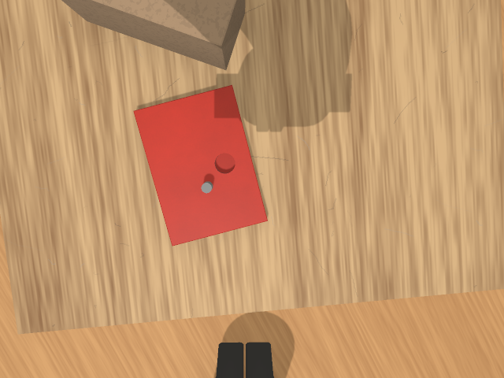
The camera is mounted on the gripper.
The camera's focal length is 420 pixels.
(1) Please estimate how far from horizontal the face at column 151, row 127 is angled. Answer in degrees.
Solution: 0 deg
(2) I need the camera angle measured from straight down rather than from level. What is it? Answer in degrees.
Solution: 6 deg
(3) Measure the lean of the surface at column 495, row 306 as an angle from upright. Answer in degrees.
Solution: 90 deg
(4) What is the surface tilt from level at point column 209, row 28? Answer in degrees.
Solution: 0 deg
